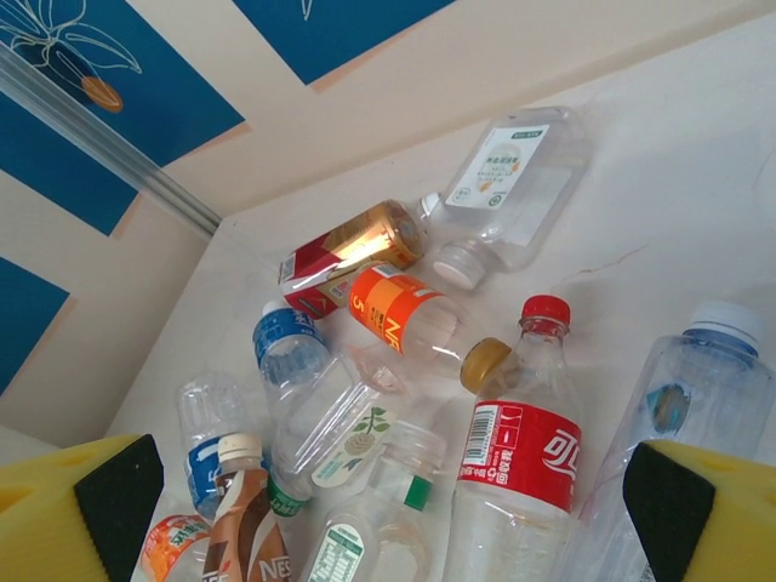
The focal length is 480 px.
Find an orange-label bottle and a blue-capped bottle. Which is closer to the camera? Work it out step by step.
Orange-label bottle: at (386, 296), depth ≈ 37.4 cm
Blue-capped bottle: at (292, 352), depth ≈ 42.4 cm
Depths: 37.4 < 42.4
Closer: orange-label bottle
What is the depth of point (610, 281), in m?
0.332
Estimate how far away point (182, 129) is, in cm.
70.5
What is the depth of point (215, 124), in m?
0.674
